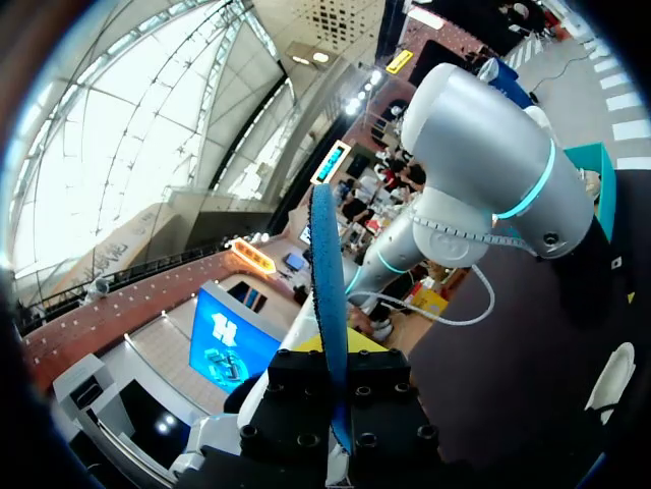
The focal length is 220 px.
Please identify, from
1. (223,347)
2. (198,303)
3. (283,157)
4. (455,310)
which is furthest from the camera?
(283,157)

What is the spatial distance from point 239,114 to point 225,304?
4.631 m

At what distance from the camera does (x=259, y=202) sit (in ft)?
19.959

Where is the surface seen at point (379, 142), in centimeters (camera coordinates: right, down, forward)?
(118.6, -322.1, 573.0)

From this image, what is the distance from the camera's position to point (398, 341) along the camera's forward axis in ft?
7.757

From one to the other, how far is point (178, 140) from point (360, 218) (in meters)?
3.852

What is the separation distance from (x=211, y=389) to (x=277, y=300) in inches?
104.47

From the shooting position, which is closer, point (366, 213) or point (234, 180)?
point (366, 213)

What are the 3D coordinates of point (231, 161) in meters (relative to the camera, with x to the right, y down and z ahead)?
(-2.641, -2.167, 4.422)

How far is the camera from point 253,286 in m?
4.294

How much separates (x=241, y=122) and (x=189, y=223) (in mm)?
2642

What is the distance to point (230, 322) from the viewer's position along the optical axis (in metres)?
1.086

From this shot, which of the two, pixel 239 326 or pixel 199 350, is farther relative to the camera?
pixel 199 350

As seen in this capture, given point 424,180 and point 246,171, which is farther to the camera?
point 246,171

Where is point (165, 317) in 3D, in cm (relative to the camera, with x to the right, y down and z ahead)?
(-242.7, 92.6, 213.8)

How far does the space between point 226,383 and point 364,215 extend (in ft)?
10.763

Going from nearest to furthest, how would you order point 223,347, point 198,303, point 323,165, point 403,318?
point 198,303
point 223,347
point 403,318
point 323,165

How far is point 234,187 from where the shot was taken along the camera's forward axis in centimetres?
502.3

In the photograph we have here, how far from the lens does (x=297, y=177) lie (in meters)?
6.384

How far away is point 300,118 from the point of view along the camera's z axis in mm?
5058

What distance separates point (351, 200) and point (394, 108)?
230.6cm

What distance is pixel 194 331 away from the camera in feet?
3.859

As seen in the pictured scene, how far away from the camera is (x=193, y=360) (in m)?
1.309
